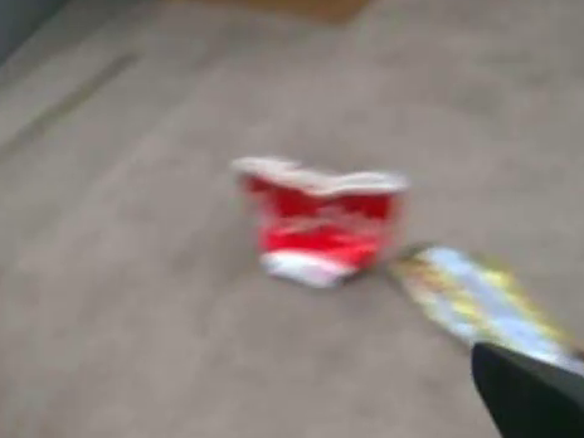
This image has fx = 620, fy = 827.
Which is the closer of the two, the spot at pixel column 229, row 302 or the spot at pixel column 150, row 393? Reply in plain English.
Pretty sure it's the spot at pixel column 150, row 393.

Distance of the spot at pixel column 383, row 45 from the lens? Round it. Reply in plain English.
About 94 centimetres from the camera.

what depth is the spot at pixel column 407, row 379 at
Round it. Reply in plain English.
Looks like 52 centimetres.

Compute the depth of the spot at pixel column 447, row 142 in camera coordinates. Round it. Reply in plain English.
About 76 centimetres.

